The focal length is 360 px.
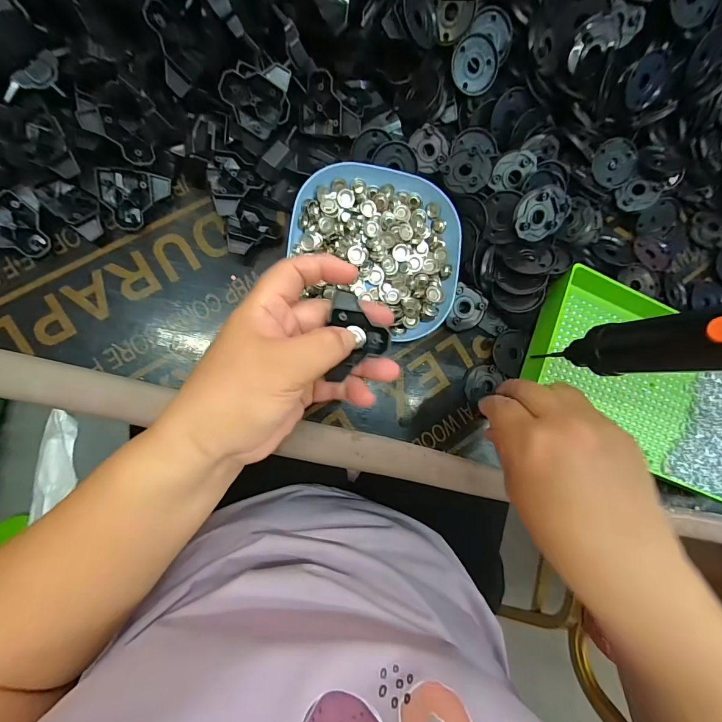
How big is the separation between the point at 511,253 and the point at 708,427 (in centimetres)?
25.9

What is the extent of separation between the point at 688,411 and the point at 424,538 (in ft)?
0.936

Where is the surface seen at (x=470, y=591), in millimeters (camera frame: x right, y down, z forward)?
(107, 225, 352)

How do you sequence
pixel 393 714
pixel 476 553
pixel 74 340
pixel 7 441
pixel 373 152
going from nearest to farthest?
pixel 393 714 → pixel 74 340 → pixel 373 152 → pixel 476 553 → pixel 7 441

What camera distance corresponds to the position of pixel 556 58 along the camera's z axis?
0.310 meters

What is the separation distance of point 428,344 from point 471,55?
249 mm

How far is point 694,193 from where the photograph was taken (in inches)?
14.74

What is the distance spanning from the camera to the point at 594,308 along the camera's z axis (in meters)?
0.343

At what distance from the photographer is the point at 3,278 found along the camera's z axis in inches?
10.73

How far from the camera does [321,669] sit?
195 millimetres

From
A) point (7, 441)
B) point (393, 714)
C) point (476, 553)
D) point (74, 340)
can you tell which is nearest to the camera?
point (393, 714)

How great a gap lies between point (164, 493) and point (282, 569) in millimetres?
122

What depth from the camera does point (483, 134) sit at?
0.320 m

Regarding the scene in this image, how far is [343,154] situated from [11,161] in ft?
0.784

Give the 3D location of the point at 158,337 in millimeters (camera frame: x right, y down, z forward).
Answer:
(-162, -19, 287)

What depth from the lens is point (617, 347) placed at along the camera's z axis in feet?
0.739

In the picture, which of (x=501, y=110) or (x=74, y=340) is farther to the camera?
(x=501, y=110)

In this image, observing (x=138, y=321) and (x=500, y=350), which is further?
(x=500, y=350)

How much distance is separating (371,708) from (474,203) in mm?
352

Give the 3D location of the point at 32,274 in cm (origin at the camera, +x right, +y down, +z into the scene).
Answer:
(-25.5, -6.7, 28.0)

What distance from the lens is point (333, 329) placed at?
0.221 metres

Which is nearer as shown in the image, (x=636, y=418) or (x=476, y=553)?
(x=636, y=418)

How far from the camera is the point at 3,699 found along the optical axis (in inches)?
7.50
